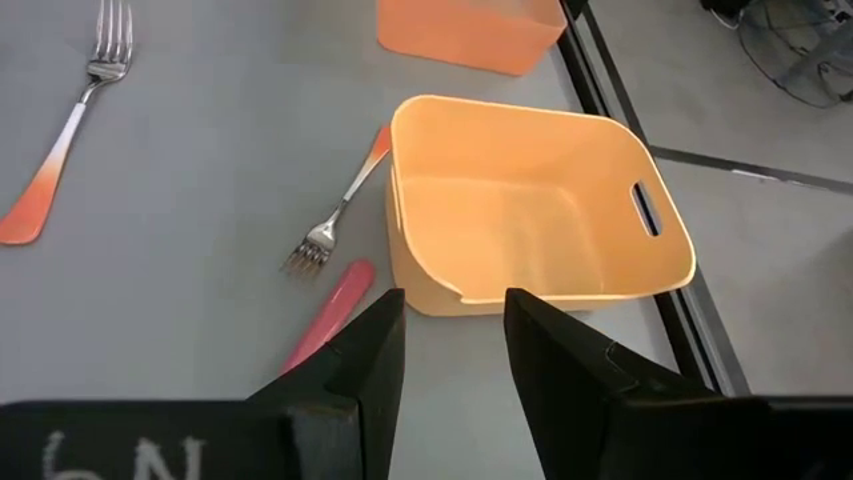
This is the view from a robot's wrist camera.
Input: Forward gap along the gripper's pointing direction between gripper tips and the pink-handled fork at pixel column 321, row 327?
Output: 138 mm
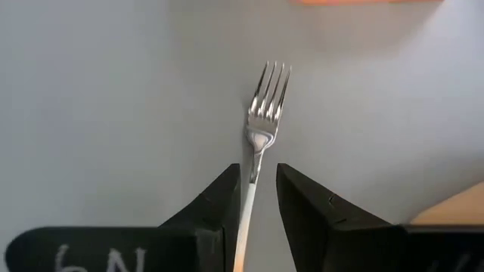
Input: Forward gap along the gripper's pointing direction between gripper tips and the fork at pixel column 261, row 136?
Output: 50 mm
